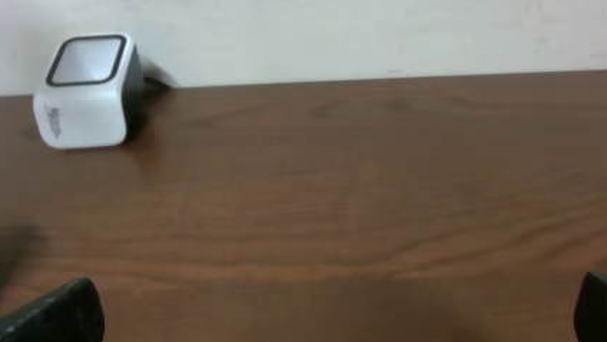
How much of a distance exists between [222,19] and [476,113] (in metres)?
0.32

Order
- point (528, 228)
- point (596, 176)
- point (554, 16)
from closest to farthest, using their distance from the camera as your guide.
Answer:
point (528, 228) < point (596, 176) < point (554, 16)

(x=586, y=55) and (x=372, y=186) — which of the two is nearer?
(x=372, y=186)

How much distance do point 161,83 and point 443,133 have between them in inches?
14.25

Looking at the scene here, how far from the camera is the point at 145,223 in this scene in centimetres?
38.3

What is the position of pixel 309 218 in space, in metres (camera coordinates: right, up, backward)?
(0.006, -0.037, -0.371)

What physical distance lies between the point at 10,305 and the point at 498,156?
0.40 meters

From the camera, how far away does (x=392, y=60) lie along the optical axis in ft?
1.88

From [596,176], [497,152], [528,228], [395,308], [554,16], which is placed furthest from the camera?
[554,16]

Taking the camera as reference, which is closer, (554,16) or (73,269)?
(73,269)

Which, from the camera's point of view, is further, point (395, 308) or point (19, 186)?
point (19, 186)

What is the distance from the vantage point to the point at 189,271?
0.33 m

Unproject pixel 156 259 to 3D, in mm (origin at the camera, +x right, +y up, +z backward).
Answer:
(-105, -64, -347)

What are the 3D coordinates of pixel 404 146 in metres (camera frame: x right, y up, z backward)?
(0.099, 0.024, -0.448)

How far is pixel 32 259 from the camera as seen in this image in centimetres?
35.9

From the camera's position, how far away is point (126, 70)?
49.1 cm

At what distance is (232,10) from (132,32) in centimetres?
12.7

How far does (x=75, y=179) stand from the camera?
17.46 inches

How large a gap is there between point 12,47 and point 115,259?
1.282 feet

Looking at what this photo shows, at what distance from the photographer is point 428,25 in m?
0.55

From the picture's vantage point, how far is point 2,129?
542mm

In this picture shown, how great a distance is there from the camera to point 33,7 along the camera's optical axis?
22.00 inches

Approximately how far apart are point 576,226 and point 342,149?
212mm
